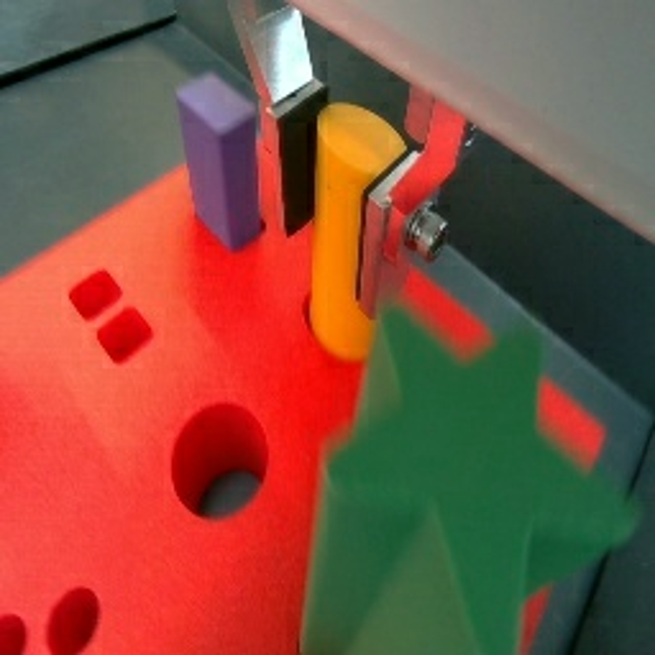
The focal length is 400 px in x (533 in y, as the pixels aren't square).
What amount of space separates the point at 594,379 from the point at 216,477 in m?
0.228

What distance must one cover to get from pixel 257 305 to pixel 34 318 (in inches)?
3.82

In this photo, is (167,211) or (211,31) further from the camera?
(211,31)

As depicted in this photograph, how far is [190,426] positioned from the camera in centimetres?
16.0

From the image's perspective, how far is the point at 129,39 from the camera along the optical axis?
15.81 inches

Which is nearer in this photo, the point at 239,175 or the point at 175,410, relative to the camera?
the point at 175,410

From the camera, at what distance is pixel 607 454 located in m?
0.221

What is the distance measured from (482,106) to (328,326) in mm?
106

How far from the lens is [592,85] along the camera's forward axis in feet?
0.184

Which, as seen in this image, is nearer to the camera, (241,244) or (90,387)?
(90,387)

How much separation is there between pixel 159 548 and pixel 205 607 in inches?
0.87

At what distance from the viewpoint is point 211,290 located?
190 millimetres

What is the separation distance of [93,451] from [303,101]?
0.398ft

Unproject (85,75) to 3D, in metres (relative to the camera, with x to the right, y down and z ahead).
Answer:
(-0.215, -0.174, 0.363)

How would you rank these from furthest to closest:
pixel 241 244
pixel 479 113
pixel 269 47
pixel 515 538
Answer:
pixel 241 244 → pixel 269 47 → pixel 479 113 → pixel 515 538

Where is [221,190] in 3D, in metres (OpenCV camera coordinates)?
(-0.045, -0.047, 0.181)

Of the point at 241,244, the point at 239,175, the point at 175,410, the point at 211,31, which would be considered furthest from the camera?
the point at 211,31

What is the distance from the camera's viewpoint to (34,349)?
0.167 meters

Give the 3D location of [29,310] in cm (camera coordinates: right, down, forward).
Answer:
(-12.9, -0.6, 17.6)

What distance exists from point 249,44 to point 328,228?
0.050 metres

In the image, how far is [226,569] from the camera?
13.3 cm

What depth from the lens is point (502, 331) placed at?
25.7 centimetres

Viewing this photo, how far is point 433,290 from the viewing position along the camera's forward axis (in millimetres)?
202
